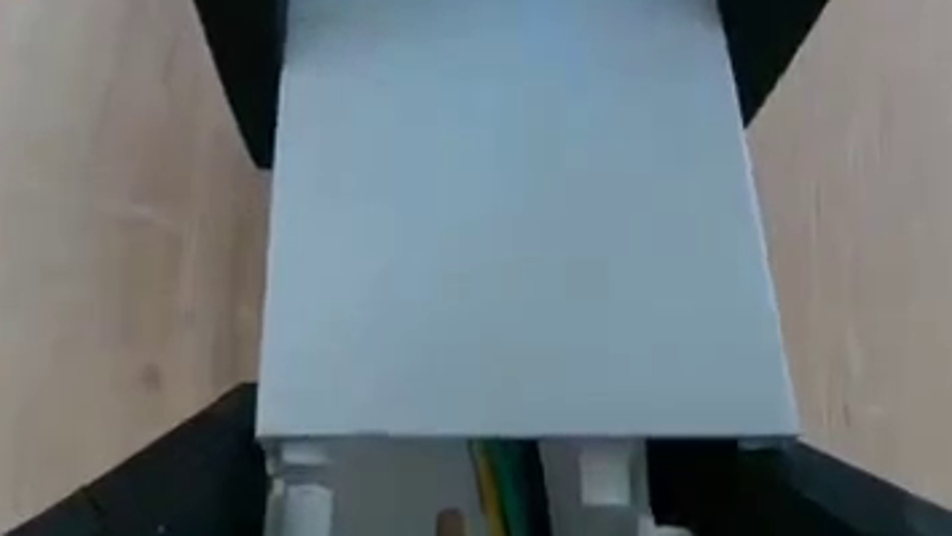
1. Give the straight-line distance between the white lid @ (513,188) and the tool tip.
Roughly 38 mm.
